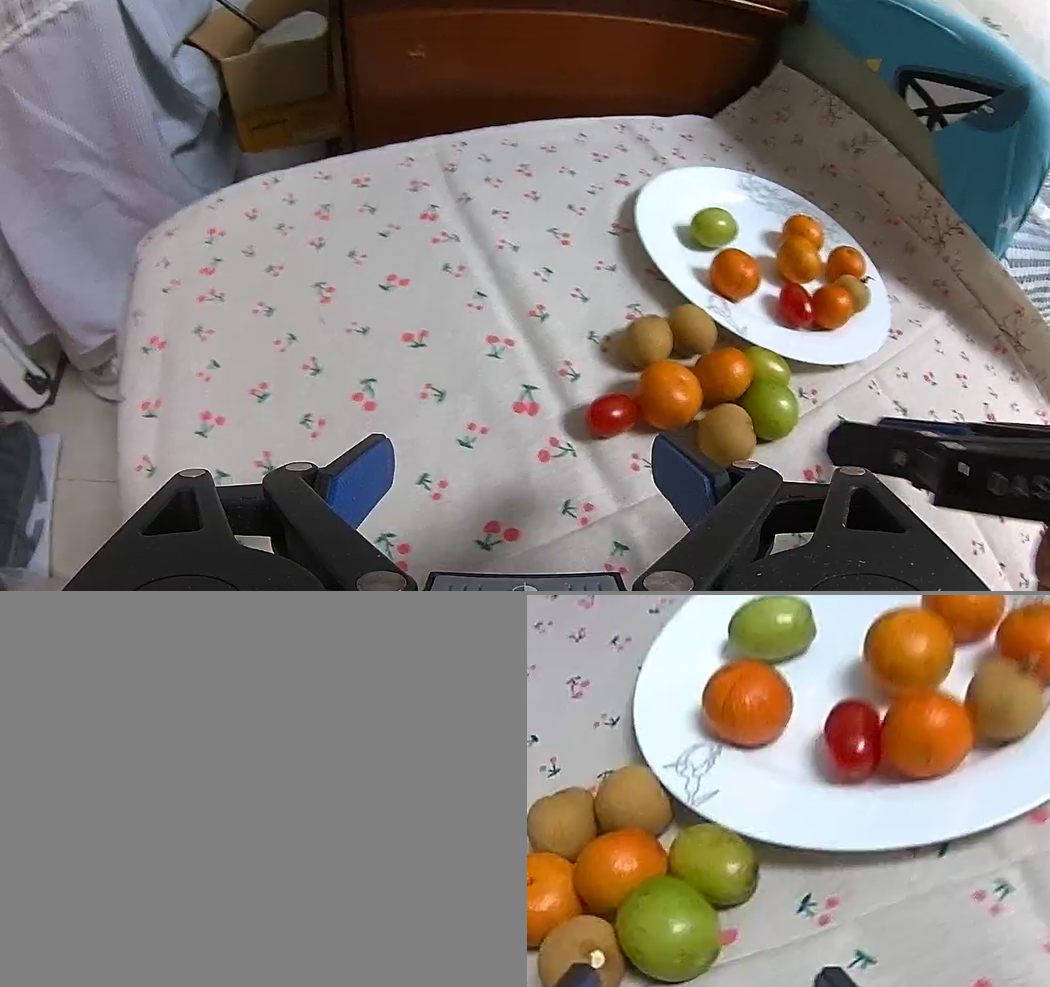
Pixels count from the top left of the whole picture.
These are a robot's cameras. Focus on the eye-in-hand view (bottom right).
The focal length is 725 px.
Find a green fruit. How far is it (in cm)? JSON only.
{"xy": [773, 626], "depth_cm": 28.6}
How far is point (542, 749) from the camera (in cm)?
32.3
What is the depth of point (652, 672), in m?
0.306
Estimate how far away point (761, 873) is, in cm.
23.5
